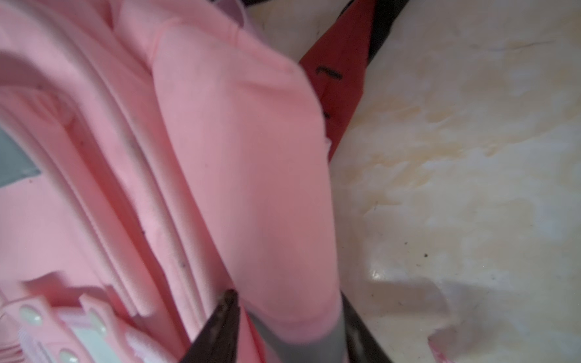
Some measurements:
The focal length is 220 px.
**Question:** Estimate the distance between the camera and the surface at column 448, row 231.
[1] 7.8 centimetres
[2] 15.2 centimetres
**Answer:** 2

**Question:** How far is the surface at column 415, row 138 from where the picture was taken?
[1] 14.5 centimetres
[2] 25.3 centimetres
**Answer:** 1

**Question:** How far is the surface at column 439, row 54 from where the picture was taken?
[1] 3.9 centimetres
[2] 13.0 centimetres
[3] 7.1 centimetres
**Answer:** 2

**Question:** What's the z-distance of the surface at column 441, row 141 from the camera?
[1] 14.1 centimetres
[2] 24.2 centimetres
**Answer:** 1

